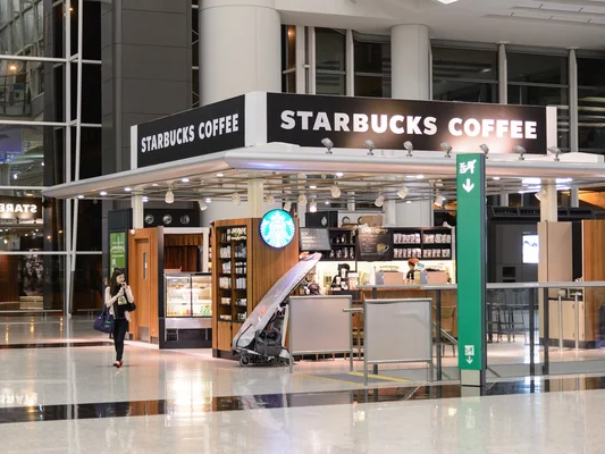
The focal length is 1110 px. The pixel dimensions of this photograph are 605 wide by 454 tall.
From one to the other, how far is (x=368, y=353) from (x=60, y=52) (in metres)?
19.8

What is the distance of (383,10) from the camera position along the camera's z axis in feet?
94.8

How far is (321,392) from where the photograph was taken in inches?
472

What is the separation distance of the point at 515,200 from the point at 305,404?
73.6ft

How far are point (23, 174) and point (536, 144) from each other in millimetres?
16163

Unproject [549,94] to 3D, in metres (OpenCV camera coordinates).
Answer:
(7.26, -3.88, 32.74)

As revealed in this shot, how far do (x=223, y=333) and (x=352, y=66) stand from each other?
1563cm

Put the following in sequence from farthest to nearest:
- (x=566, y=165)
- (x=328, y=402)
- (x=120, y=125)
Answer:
(x=120, y=125), (x=566, y=165), (x=328, y=402)

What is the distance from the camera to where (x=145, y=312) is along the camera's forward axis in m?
20.0

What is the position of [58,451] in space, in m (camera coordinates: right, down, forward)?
(-1.82, 1.68, 8.30)

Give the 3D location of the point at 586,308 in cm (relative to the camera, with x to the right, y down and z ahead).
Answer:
(353, 101, 1387)

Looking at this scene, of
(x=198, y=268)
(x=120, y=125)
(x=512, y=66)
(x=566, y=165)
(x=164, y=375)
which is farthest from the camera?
(x=512, y=66)

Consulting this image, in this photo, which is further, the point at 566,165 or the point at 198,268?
the point at 198,268

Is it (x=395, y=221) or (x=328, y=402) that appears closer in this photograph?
(x=328, y=402)

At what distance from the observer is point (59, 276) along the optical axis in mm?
29567

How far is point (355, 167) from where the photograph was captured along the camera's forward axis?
15.1 meters

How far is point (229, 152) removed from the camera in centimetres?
1422

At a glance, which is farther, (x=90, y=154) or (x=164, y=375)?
(x=90, y=154)

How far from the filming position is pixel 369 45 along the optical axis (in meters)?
30.9

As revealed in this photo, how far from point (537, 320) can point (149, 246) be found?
8.37 meters

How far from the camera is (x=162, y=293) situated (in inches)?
747

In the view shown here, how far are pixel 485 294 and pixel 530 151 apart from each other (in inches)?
239

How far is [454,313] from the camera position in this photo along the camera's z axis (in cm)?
1323
